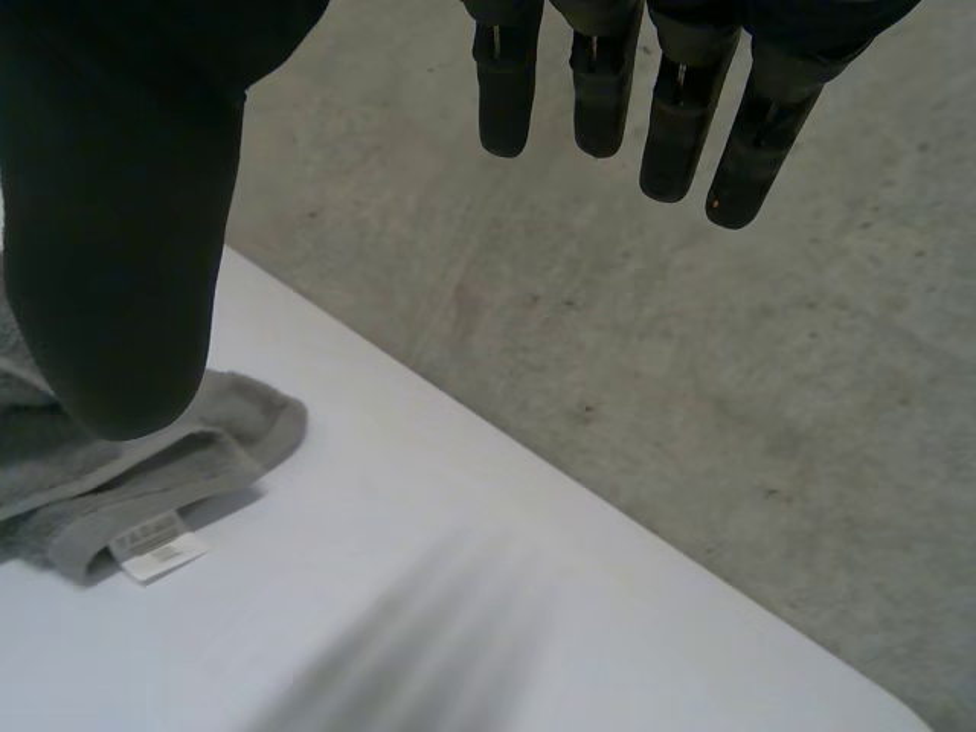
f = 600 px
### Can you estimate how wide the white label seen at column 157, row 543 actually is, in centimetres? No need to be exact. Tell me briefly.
The width of the white label seen at column 157, row 543 is 4 cm.

